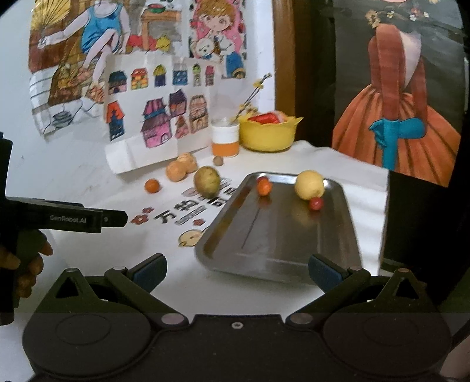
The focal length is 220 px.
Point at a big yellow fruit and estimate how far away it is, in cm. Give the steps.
Position in the image: (309, 186)
Opposite edges: (294, 187), (323, 183)
Size in the image = √((323 − 294)² + (187 − 183)²) = 29 px
True size ≈ 5.3 cm
Distance from the camera = focal length × true size / size in the image = 220 × 5.3 / 29 = 40.2 cm
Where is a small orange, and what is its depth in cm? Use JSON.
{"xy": [152, 184], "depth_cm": 43.0}
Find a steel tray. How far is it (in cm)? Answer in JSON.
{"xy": [266, 238], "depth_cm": 30.7}
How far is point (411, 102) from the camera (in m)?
0.595
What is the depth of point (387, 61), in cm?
57.8
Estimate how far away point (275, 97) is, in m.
0.728
